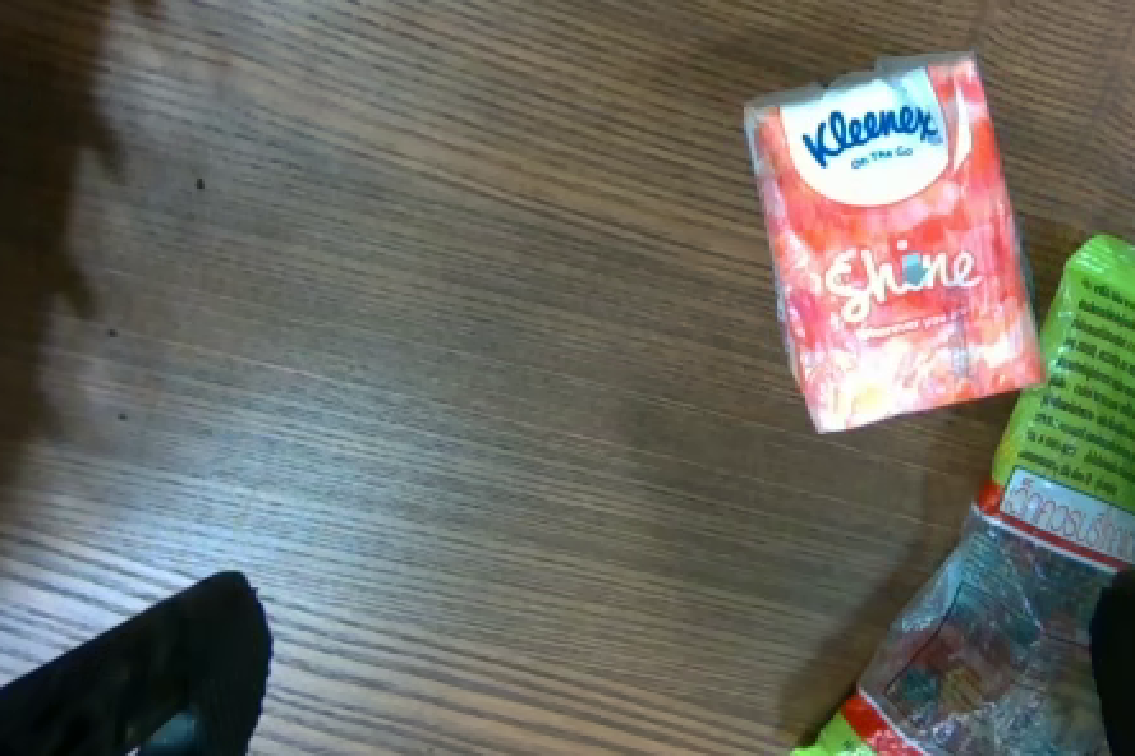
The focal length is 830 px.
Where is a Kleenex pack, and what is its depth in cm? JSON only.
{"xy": [893, 236], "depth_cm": 17.6}
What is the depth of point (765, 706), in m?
0.24
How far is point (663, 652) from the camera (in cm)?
23.5
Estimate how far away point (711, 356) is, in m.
0.21
